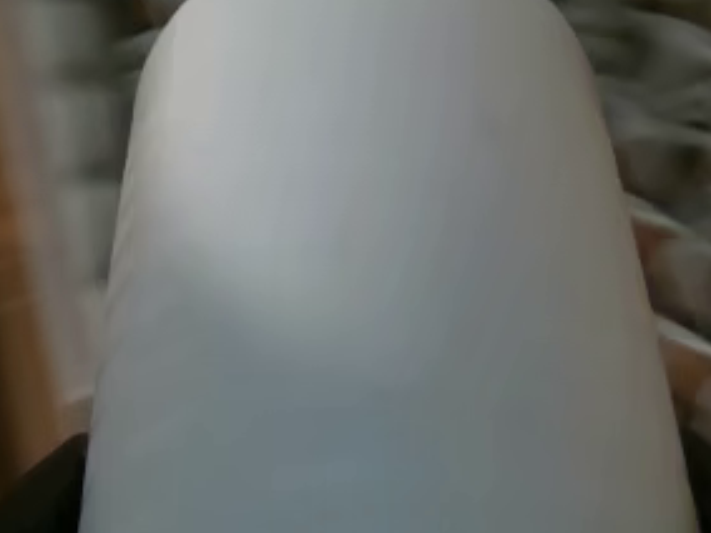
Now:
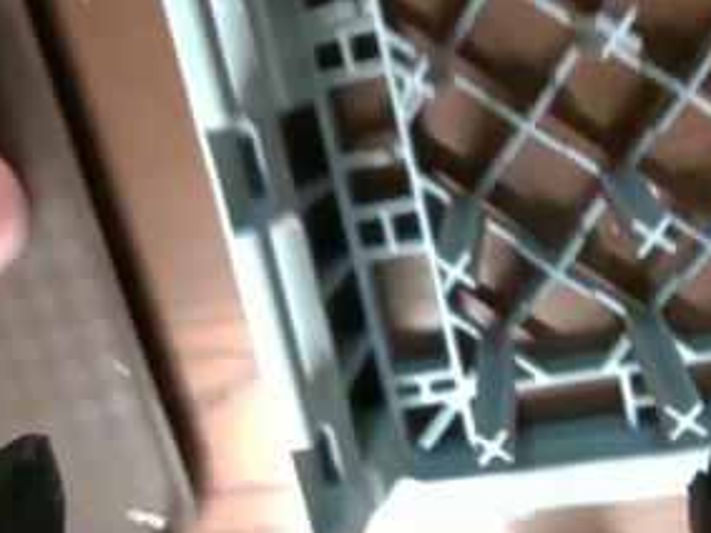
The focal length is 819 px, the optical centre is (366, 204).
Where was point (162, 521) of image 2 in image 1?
out of view
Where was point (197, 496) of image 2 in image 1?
out of view
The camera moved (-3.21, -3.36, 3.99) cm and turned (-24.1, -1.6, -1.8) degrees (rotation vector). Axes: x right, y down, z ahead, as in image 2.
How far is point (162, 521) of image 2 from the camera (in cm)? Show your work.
Same point in image 1: out of view, so can't triangulate
Depth by eye ≈ 36.4 cm
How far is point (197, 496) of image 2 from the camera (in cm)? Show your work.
Same point in image 1: out of view, so can't triangulate
Depth by eye ≈ 36.0 cm
